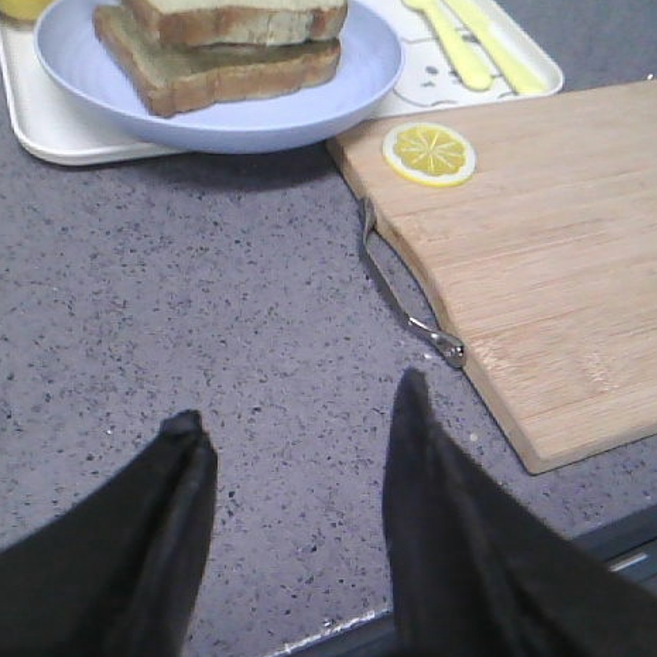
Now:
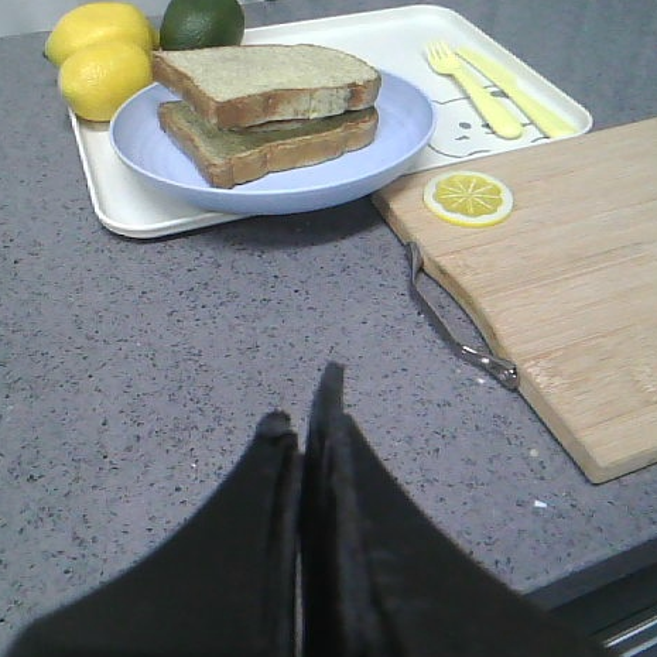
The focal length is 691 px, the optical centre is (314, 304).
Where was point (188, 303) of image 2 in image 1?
[115, 245]
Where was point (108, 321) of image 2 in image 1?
[20, 259]
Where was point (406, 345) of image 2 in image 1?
[350, 311]
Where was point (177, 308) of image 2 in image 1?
[102, 250]
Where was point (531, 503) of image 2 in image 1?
hidden
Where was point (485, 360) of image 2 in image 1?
[432, 336]
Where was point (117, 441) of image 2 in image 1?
[24, 399]
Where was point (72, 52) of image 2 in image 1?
out of view
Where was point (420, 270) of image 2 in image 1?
[372, 230]
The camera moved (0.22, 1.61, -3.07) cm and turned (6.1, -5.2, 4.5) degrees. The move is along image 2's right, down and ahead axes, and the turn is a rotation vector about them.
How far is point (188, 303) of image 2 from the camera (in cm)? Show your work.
Same point in image 1: (115, 245)
Lens distortion: small
Corrected for the turn = (115, 245) rotated by (-6.1, 5.2, -4.5) degrees = (181, 332)
Shift in y = 332 - 303 = 29 px
Pixels from centre = 332 - 304 = 28 px
Depth = (focal length · move down - pixels from centre · move ahead) / shift = (691 · 1.61 - 28 · (-3.07)) / 29 = (1112.51 - (-85.96)) / 29 = 1198.47 / 29 = 41.3 cm
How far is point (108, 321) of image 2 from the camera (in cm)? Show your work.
Same point in image 1: (20, 259)
Lens distortion: small
Corrected for the turn = (20, 259) rotated by (-6.1, 5.2, -4.5) degrees = (92, 353)
Shift in y = 353 - 321 = 32 px
Pixels from centre = 353 - 304 = 49 px
Depth = (focal length · move down - pixels from centre · move ahead) / shift = (691 · 1.61 - 49 · (-3.07)) / 32 = (1112.51 - (-150.43)) / 32 = 1262.94 / 32 = 39.5 cm
